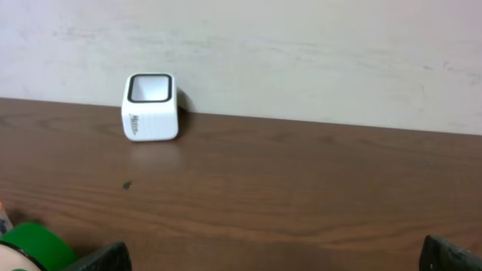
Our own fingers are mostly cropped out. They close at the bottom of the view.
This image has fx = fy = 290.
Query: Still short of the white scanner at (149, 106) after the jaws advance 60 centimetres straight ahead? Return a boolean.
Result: False
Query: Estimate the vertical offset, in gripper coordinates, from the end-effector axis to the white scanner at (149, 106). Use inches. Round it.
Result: 2 inches down
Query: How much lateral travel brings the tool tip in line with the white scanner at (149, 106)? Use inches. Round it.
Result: 8 inches to the left
